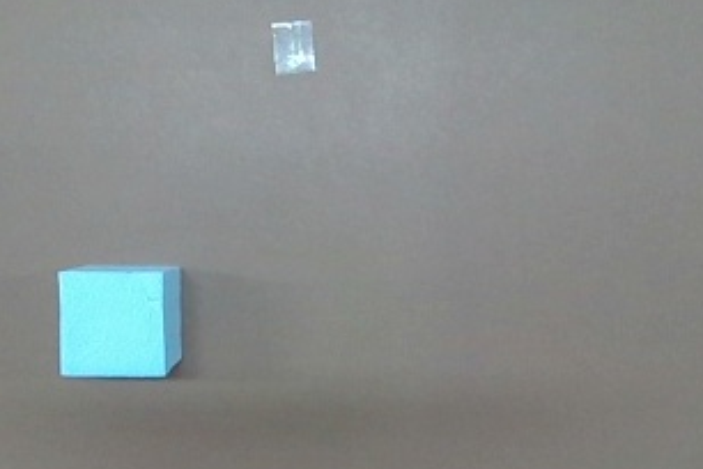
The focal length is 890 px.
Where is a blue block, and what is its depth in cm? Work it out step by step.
Pixel: (116, 323)
Edge pixels: (120, 267), (120, 378)
Apparent size = 378 - 267 = 111 px
Physical size ≈ 6.2 cm
Distance = focal length × physical size / apparent size = 890 × 6.2 / 111 = 49.7 cm
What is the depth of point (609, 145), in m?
0.537
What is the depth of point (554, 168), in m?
0.540
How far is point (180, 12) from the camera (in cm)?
53.0
